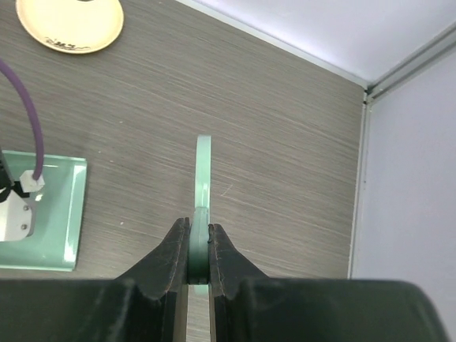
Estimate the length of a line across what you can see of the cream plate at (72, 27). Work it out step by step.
Real size ≈ 13.9 cm
Opposite edges: (24, 26), (121, 26)
Size in the image = 121 - 24 = 97 px
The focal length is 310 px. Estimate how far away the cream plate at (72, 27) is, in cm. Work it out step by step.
Depth = focal length · real size / size in the image = 310 · 13.9 / 97 = 44.4 cm
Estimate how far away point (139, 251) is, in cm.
42.2
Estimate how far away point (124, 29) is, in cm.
50.3
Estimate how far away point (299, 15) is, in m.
0.56
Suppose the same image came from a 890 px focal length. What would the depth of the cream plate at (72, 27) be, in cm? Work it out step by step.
Depth = focal length · real size / size in the image = 890 · 13.9 / 97 = 127.5 cm
